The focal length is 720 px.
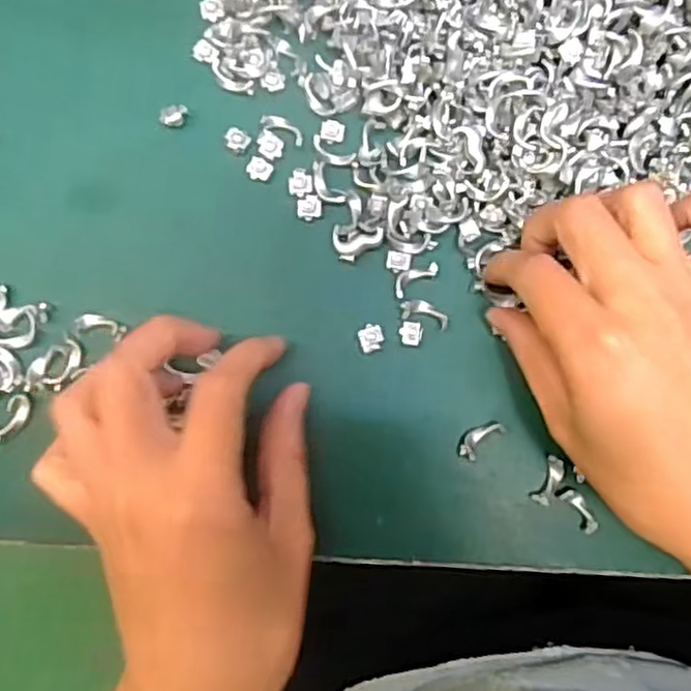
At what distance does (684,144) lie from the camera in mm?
277

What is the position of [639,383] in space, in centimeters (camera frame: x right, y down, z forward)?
(8.9, 1.1, 20.9)

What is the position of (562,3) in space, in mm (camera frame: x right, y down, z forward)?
(86, -136, 273)

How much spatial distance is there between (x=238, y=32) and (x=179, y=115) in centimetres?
3.9

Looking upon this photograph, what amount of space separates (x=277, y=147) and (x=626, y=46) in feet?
0.468

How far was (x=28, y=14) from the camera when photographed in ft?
0.957

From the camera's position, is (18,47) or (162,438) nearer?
(162,438)

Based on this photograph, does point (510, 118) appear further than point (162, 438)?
Yes

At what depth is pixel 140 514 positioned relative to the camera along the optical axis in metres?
0.225

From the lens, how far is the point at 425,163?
0.928ft

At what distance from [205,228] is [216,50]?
0.070 m

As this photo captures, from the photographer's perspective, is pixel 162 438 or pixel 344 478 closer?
pixel 162 438

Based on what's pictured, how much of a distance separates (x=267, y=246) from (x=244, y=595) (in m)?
0.130

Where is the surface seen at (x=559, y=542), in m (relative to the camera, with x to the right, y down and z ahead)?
(0.085, 0.077, 0.281)

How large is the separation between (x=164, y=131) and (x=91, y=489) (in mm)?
138

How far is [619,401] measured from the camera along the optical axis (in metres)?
0.211

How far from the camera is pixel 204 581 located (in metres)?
0.218

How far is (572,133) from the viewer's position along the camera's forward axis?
0.273m

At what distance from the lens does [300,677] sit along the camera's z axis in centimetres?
39.0

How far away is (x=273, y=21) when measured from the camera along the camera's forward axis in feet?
0.940

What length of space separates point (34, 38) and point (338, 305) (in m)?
0.157
